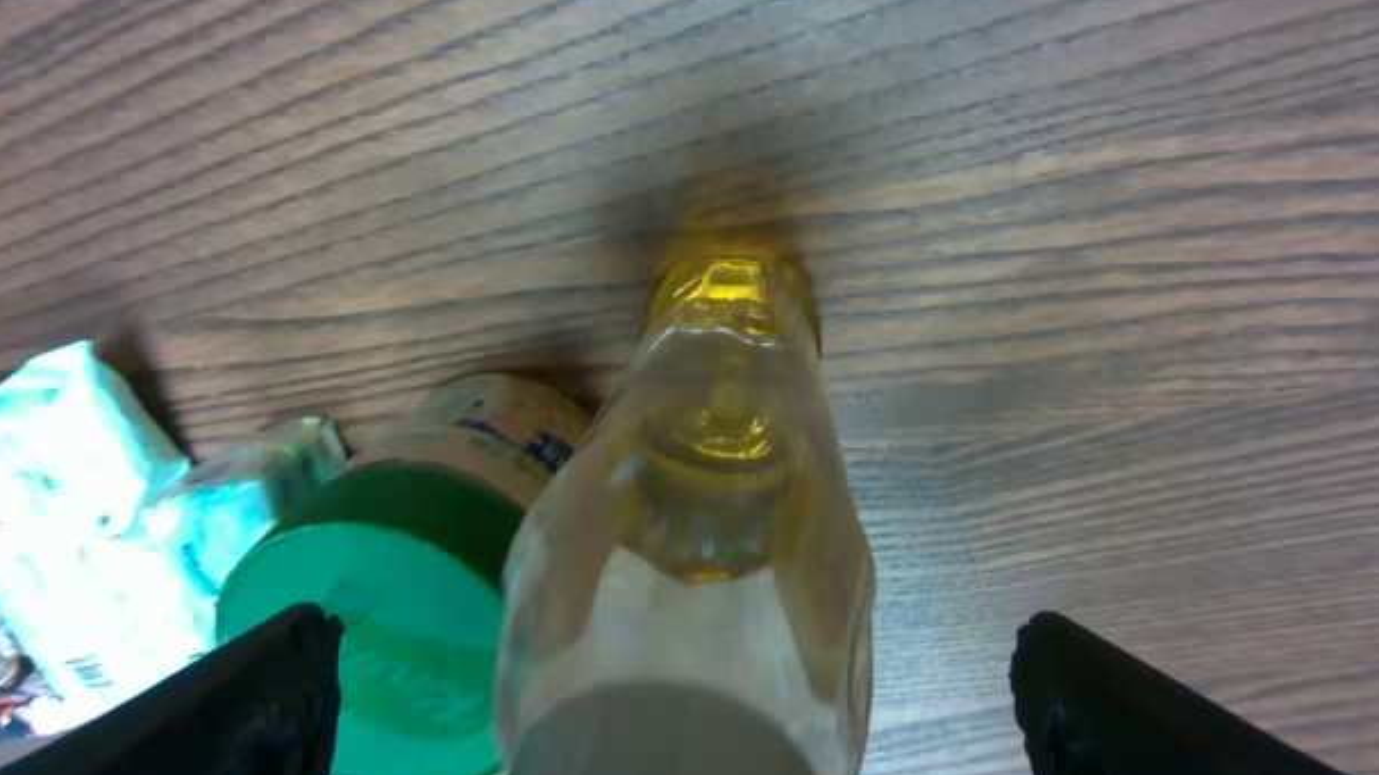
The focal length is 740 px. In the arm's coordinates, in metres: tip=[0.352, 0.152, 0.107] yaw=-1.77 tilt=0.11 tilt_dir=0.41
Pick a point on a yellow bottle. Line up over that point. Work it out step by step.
Yellow bottle: at (684, 676)
Going straight down, the gripper lands at: (723, 366)
Gap right in the picture ~ 0.001 m
Gap up in the picture ~ 0.019 m, after correcting for the viewing angle (in raw pixels, the point is below the landing spot)
Picture right, in the arm's axes = (cos(yaw), sin(yaw)) = (cos(-1.77), sin(-1.77)) = (-0.198, -0.980)
Picture up, in the arm's axes = (-sin(yaw), cos(yaw)) = (0.980, -0.198)
Move = gap right * picture right + gap up * picture up = 0.001 * (-0.198, -0.980) + 0.019 * (0.980, -0.198) = (0.018, -0.005) m
Goal = tip + move = (0.352, 0.152) + (0.018, -0.005) = (0.370, 0.147) m
Distance to move = sqrt(0.018**2 + (-0.005)**2) = 0.019 m
Lined up to begin with (within 0.02 m)? 0.019 < 0.02, so yes
